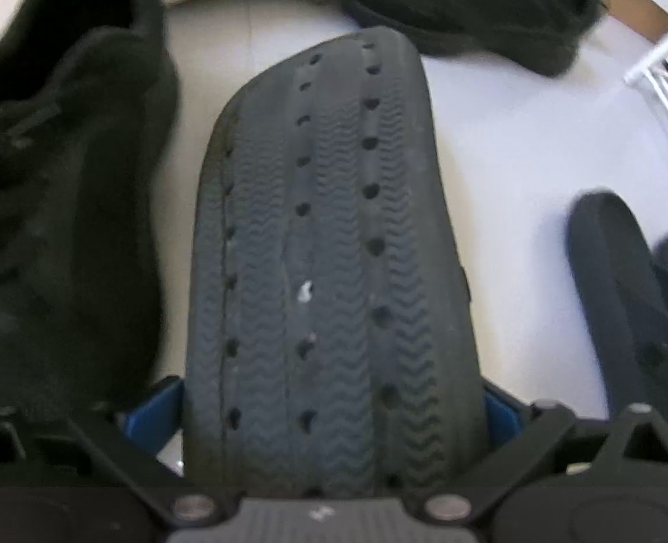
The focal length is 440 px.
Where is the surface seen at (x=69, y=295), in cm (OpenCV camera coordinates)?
(-10.2, 0.9, 14.4)

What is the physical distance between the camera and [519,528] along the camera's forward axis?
0.051m

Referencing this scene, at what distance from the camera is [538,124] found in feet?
1.199

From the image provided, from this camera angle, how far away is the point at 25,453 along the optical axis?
0.065 m

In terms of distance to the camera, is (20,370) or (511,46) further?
(511,46)

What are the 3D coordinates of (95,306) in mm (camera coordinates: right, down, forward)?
(-96, 14, 154)

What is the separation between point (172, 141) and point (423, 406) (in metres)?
0.222

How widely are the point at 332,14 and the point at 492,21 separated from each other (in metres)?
0.145

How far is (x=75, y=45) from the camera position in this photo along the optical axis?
18.3 cm

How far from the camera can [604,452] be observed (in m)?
0.069

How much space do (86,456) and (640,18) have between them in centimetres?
103.3

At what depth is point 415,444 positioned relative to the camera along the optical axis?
10.3cm

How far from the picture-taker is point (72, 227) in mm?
144

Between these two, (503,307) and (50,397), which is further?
(503,307)

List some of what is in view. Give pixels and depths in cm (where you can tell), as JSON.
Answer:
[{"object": "black sneaker", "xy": [39, 181], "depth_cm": 12.8}, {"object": "dark grey clog", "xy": [331, 263]}]

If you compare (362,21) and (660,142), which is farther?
(660,142)

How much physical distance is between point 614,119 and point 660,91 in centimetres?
14.8

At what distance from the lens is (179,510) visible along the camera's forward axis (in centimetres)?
5.8
